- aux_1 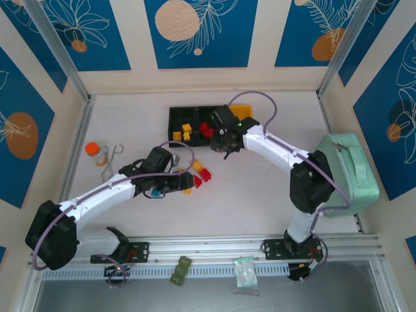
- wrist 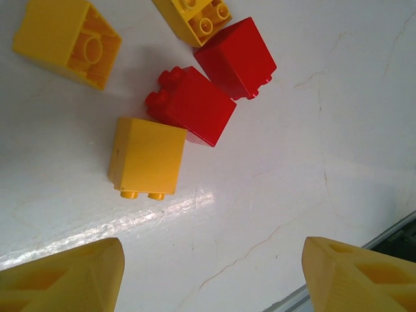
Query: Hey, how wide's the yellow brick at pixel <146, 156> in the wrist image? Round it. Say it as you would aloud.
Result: Four centimetres.
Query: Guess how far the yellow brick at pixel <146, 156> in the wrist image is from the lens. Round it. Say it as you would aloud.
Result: Thirteen centimetres.
